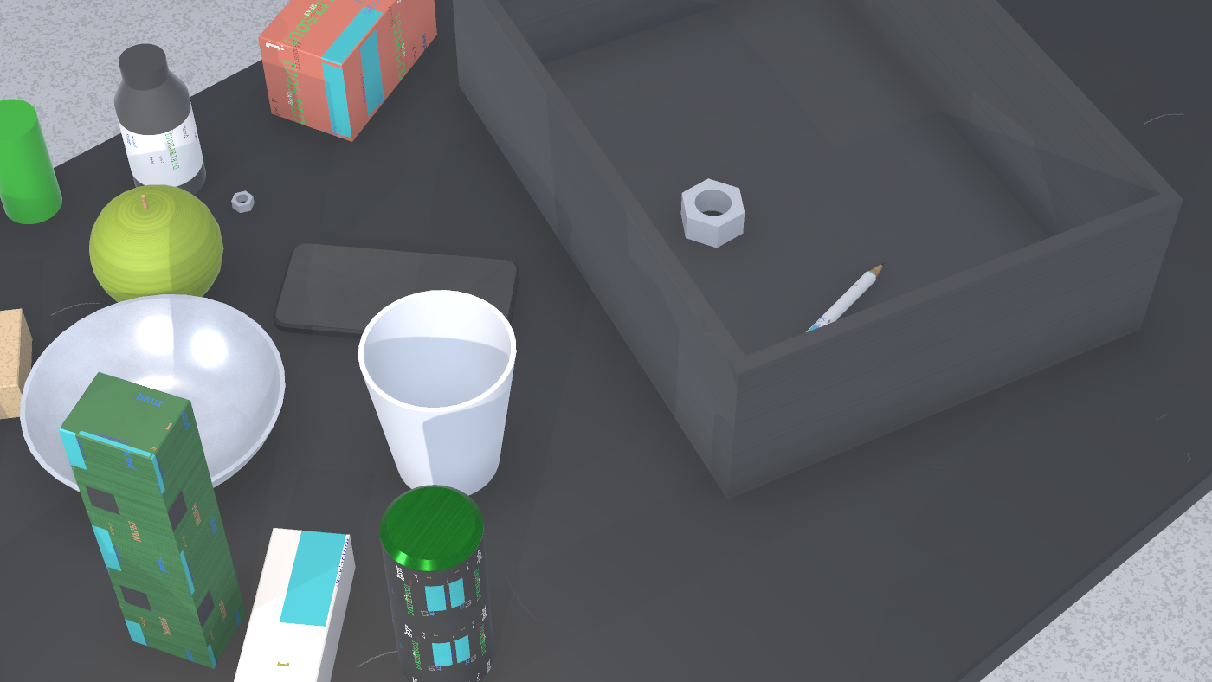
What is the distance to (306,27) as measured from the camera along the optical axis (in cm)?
133.2

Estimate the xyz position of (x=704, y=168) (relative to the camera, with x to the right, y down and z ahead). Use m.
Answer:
(0.067, -0.118, 1.344)

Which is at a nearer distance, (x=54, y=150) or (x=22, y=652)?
(x=22, y=652)

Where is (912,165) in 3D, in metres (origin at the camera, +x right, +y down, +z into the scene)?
(0.210, -0.120, 1.347)

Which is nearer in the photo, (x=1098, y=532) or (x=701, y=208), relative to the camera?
(x=1098, y=532)

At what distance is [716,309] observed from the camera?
4.145 ft

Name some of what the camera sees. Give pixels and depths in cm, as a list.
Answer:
- bowl [165, 359]: 122.3 cm
- bottle [157, 121]: 126.9 cm

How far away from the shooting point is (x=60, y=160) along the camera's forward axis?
257.1cm

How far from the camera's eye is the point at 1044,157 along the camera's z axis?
1.273 m

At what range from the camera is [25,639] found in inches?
43.69

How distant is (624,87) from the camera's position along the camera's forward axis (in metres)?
1.395

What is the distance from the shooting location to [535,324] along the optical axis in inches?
49.55

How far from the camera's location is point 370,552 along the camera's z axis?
114.7 centimetres

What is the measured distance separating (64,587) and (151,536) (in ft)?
0.512

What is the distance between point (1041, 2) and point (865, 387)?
44.9cm

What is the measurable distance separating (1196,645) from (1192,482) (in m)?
1.000

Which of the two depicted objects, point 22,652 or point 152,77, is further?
point 152,77

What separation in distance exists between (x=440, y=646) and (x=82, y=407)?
226 millimetres
